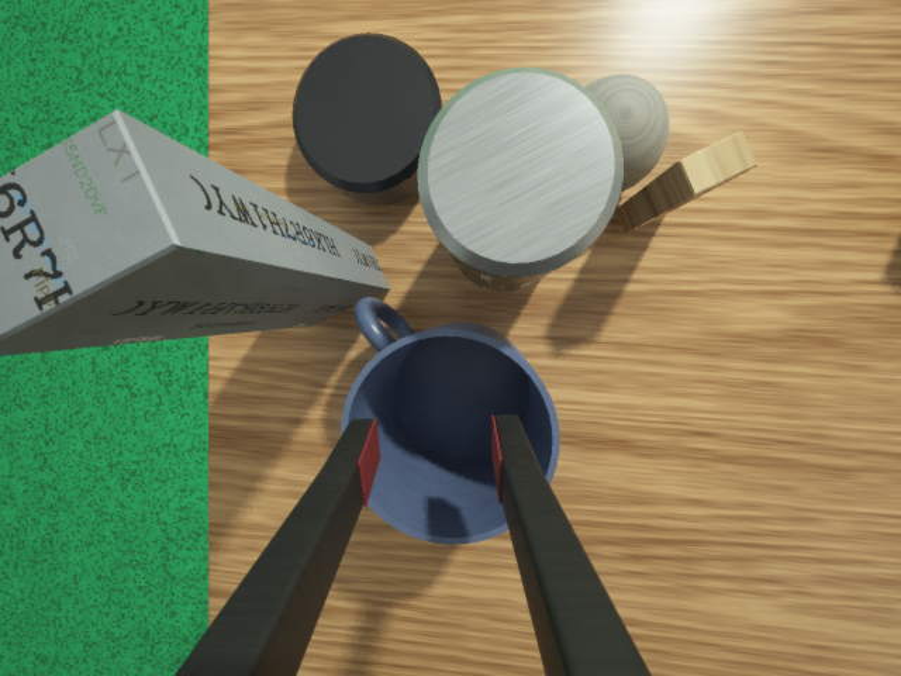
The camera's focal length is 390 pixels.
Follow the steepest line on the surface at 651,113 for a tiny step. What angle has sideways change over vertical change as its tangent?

approx. 65 deg

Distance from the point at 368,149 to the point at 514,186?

approx. 12.4 centimetres

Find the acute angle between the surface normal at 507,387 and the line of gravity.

approx. 0 deg

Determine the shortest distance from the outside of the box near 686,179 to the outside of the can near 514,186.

approx. 3.5 centimetres

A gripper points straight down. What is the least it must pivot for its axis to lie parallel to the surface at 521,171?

approx. 90 deg

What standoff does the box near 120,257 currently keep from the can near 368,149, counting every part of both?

approx. 2.5 centimetres

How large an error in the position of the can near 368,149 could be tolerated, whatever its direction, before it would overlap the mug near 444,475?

approx. 6.1 centimetres

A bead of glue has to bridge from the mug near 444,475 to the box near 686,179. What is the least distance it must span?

approx. 9.4 centimetres

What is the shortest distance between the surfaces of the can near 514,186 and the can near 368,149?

approx. 2.5 centimetres

